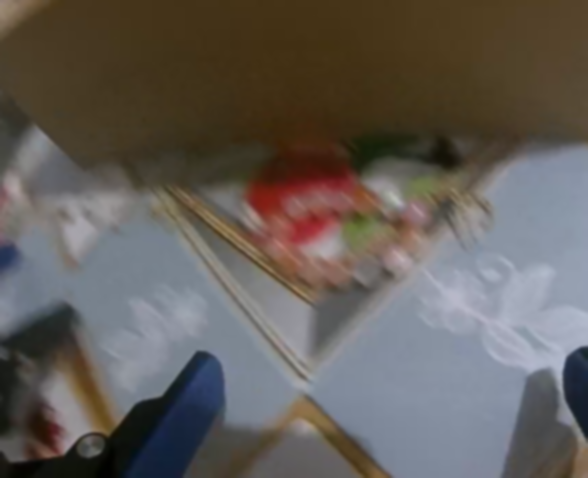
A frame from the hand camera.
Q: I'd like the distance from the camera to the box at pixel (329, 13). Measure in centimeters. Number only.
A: 12.0
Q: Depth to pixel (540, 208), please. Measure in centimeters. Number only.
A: 13.0
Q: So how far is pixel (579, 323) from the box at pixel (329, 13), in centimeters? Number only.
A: 12.6
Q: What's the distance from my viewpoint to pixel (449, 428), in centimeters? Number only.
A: 11.1
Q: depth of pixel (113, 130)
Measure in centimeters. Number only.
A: 20.4
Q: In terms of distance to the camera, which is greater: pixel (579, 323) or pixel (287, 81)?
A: pixel (287, 81)
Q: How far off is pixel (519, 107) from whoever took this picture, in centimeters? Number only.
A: 13.6
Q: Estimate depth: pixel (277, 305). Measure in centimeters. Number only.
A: 15.3
